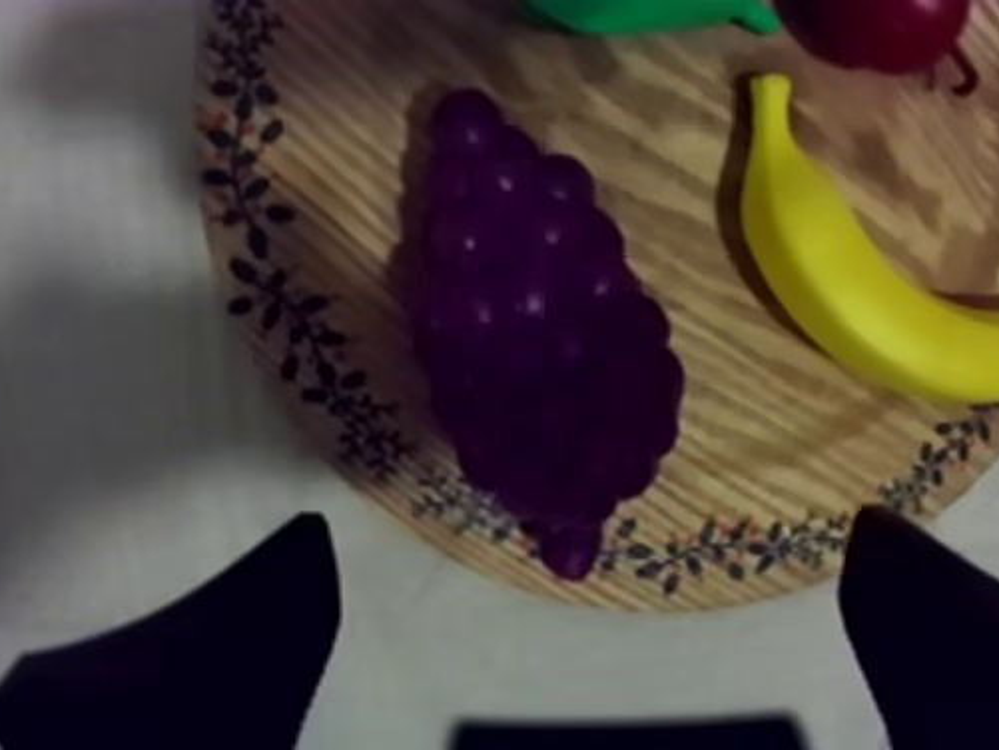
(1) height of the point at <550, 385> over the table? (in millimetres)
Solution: 53 mm
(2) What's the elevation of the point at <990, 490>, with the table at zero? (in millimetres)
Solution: 0 mm
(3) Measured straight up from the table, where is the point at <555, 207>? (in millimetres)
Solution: 44 mm
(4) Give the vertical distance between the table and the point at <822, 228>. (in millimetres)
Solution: 33 mm
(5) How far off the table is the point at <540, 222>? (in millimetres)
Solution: 46 mm
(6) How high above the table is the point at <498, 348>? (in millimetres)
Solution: 50 mm
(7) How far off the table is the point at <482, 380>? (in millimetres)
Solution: 49 mm
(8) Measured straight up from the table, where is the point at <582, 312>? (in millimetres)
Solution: 50 mm
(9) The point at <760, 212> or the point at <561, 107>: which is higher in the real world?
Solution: the point at <760, 212>
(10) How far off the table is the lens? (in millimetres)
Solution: 232 mm
